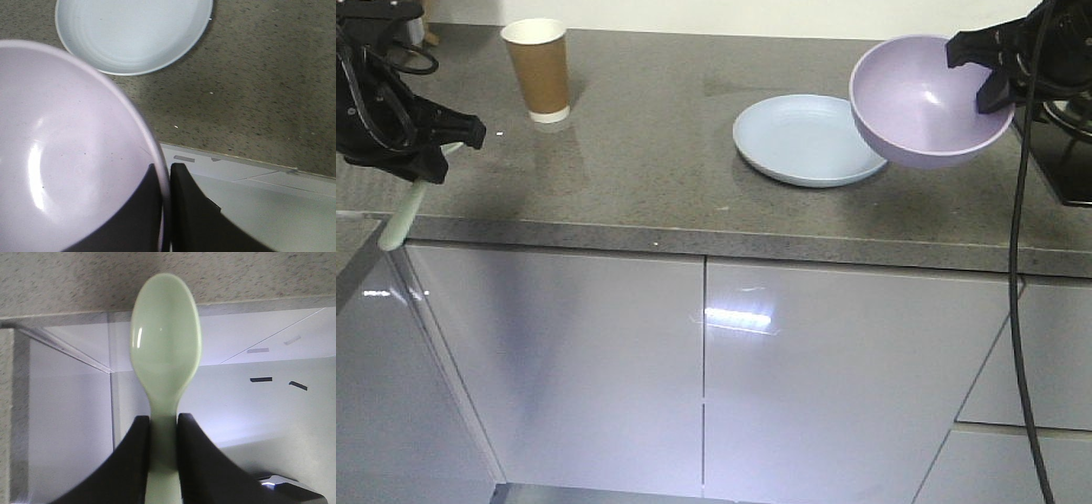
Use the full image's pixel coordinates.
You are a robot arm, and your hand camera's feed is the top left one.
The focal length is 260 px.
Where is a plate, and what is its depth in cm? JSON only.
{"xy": [131, 31], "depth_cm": 38.1}
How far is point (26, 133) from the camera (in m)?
0.159
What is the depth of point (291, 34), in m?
0.360
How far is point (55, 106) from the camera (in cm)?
15.4
